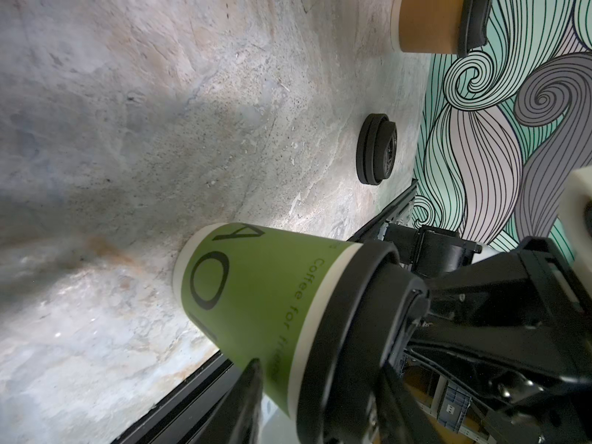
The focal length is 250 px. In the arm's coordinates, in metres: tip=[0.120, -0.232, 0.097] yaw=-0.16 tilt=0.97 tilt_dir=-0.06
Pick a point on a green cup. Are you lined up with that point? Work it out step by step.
Green cup: at (256, 292)
Where the gripper would land, going straight down: (227, 320)
Error right in the image ≈ 0.004 m
Error up in the image ≈ 0.019 m
Image right, in the arm's axes = (cos(yaw), sin(yaw)) = (cos(-0.16), sin(-0.16)) = (0.987, -0.159)
Image up, in the arm's axes = (-sin(yaw), cos(yaw)) = (0.159, 0.987)
Move = error right × image right + error up × image up = 0.004 × (0.987, -0.159) + 0.019 × (0.159, 0.987) = (0.007, 0.018) m
Target = tip + move = (0.120, -0.232) + (0.007, 0.018) = (0.127, -0.214) m
Length of the move = √(0.007² + 0.018²) = 0.019 m
Lined up (within 0.02 m)? 0.019 < 0.02, so yes
